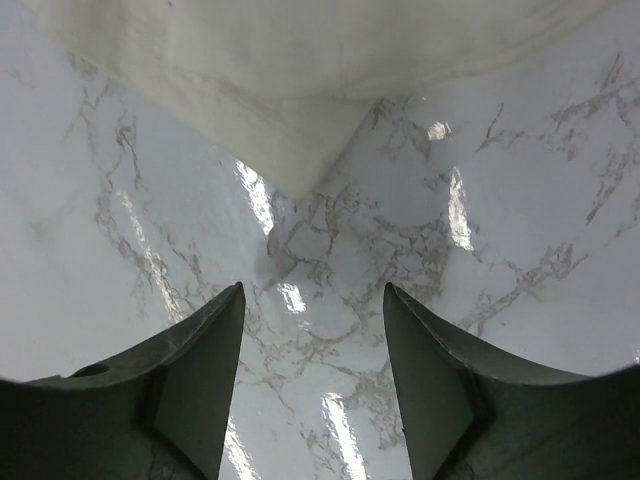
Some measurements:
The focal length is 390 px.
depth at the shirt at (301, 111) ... 5.5 in.
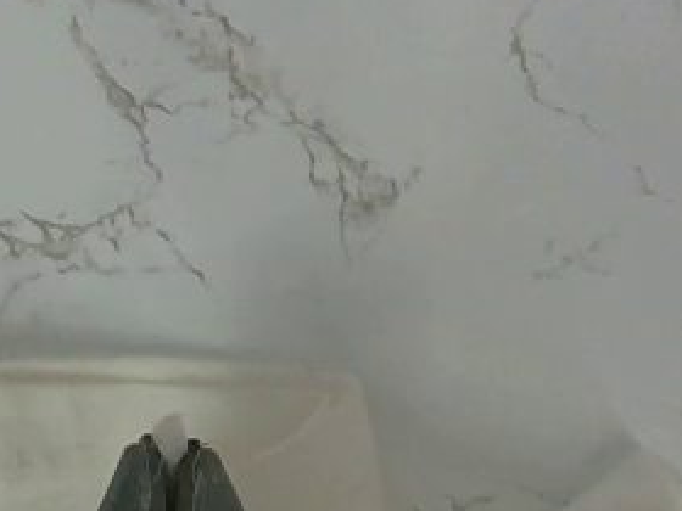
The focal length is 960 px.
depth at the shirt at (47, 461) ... 7.2 in.
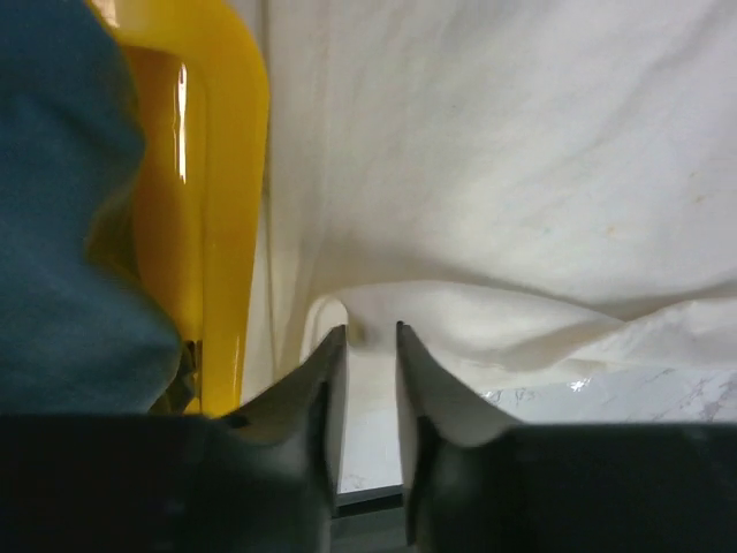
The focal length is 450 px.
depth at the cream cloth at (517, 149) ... 7.2 in.
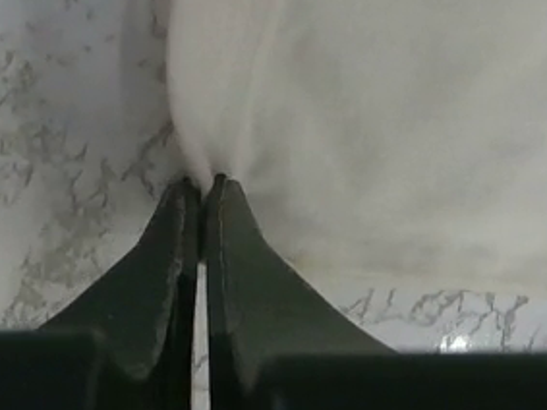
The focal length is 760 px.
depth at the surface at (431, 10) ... 5.7 in.
